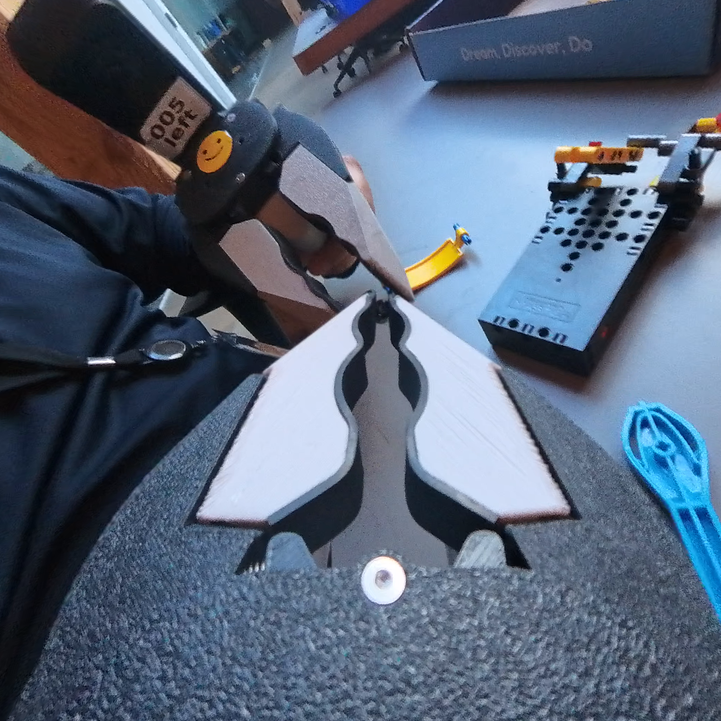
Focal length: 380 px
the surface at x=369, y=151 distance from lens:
449 mm.
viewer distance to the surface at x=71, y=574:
221 mm.
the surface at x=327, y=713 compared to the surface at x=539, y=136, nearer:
The surface at x=327, y=713.
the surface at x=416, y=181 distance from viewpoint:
355 mm.
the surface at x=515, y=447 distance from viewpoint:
75 mm.
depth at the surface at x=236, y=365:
316 mm.
